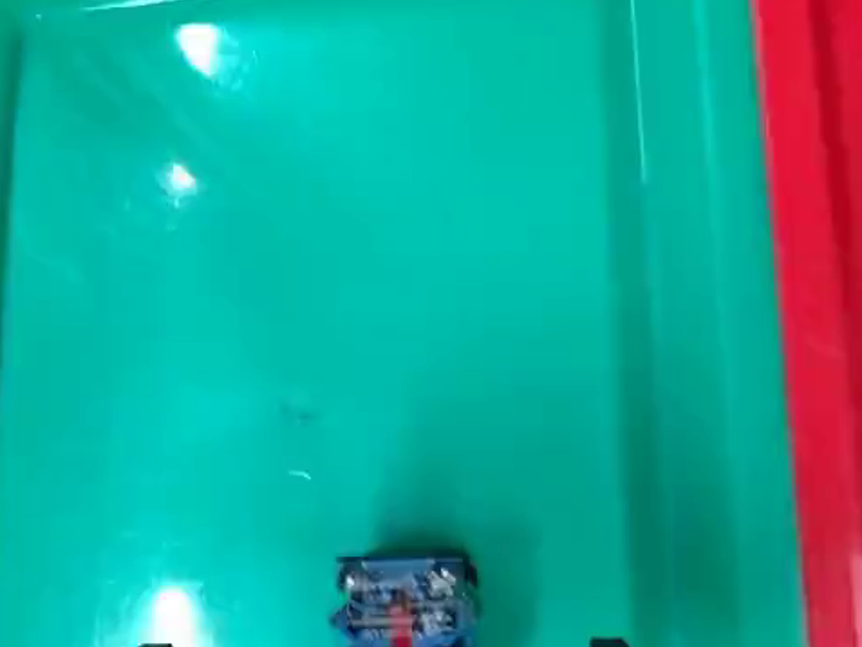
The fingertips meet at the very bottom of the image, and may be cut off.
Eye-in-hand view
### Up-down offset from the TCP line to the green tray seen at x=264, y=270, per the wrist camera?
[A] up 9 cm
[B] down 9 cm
A

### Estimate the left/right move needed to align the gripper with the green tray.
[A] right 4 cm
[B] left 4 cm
B

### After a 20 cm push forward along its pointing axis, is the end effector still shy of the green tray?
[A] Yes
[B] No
B

